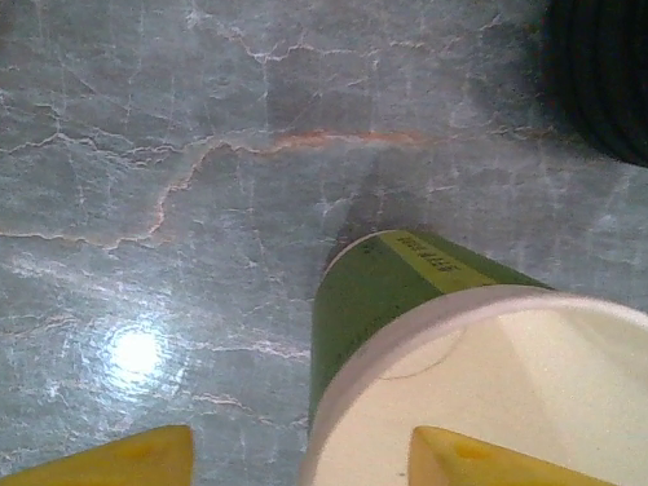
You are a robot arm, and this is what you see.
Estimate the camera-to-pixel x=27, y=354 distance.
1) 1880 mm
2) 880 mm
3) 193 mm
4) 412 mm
3
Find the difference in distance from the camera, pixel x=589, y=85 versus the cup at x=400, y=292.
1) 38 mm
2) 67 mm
1
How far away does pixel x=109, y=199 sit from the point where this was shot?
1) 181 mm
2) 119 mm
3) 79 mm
1
